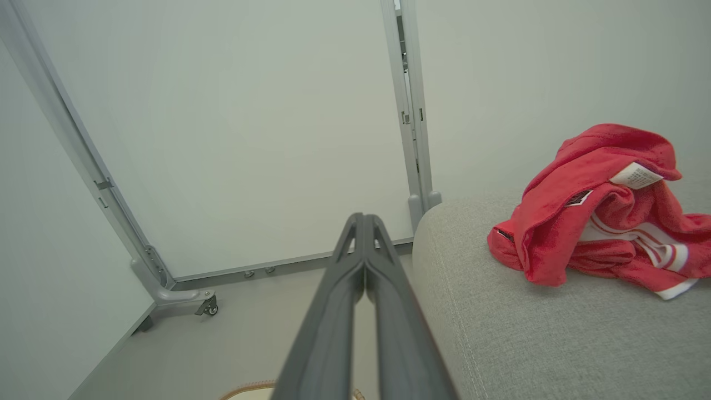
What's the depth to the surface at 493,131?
Roughly 0.786m.

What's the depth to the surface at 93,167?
Roughly 0.816m.

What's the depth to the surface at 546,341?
Roughly 0.247m.

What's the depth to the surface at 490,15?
Roughly 0.674m.

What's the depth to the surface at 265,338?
Roughly 0.775m.

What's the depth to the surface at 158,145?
Roughly 0.829m.

